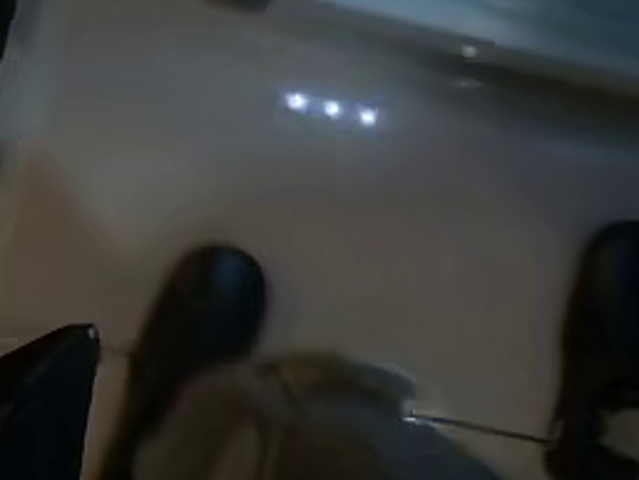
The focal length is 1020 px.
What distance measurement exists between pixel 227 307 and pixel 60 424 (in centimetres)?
53.2

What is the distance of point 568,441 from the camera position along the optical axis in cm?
68.5

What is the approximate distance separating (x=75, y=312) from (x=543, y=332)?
0.311 m

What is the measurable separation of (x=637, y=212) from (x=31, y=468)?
664mm

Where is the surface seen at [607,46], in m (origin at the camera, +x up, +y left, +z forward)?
(0.118, -0.176, 0.615)

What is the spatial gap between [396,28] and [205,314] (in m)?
0.214

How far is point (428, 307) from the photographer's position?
0.678 metres

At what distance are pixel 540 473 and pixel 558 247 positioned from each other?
15.6cm

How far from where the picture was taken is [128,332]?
647 millimetres

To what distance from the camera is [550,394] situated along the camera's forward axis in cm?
69.3

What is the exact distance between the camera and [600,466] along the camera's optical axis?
2.225 ft

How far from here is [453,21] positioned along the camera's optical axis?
2.009 ft

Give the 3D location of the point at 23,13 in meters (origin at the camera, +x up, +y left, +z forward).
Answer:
(0.140, 0.183, 0.636)

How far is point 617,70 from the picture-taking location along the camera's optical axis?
24.77 inches

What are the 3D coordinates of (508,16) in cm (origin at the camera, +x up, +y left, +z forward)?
(13.5, -11.4, 61.2)

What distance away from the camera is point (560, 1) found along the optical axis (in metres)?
0.587

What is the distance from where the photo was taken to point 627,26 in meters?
0.605
